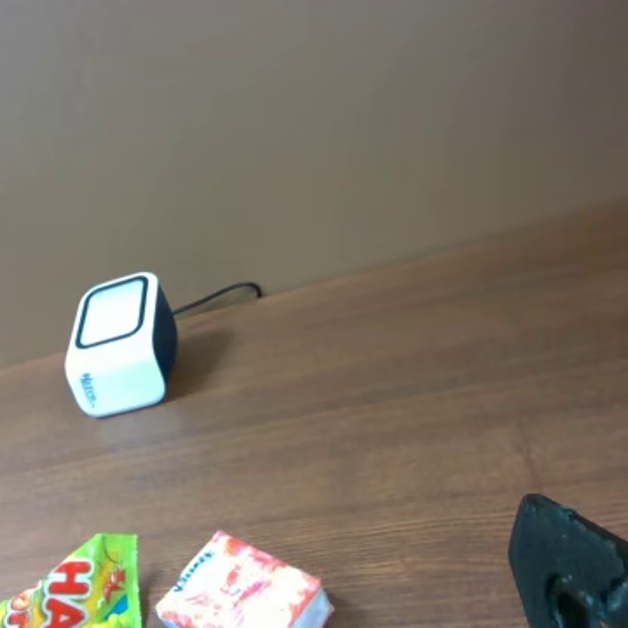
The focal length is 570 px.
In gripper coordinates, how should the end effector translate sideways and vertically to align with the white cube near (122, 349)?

10.6 centimeters left; 16.9 centimeters down

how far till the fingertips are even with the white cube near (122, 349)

37.2 centimeters

